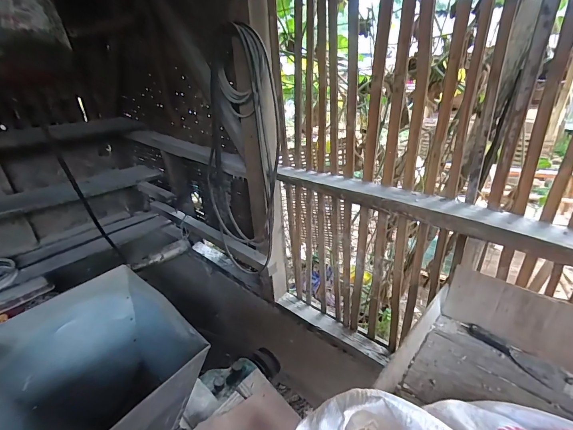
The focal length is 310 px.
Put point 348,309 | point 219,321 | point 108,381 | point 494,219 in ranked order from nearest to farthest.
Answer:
point 108,381 → point 494,219 → point 348,309 → point 219,321

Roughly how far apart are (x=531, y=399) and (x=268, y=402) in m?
0.524

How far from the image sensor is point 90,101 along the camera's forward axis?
1764mm

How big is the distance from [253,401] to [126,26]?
142.4 cm

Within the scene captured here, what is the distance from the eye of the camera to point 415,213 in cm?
78.0

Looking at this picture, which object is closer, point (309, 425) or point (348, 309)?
point (309, 425)

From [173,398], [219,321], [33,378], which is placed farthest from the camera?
[219,321]

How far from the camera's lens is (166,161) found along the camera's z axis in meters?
1.516

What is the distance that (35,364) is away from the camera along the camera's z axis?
0.479 metres

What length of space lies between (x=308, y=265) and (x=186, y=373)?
0.914 metres

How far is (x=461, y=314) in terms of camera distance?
0.797 metres

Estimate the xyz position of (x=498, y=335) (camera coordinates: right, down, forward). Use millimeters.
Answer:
(512, 292, 749)

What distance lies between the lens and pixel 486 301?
0.742 meters

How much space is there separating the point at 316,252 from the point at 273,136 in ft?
1.646

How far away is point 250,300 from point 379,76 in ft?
3.827

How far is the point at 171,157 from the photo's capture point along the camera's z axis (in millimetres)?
1499

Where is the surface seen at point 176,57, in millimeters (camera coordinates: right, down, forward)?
(-416, -593, 1166)

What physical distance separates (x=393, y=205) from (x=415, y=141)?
0.570 feet

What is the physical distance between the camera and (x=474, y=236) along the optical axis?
72.6 cm

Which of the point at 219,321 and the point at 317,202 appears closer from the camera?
the point at 317,202

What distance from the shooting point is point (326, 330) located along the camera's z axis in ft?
4.137

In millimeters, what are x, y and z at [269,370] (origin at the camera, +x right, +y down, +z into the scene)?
(-43, 399, 795)
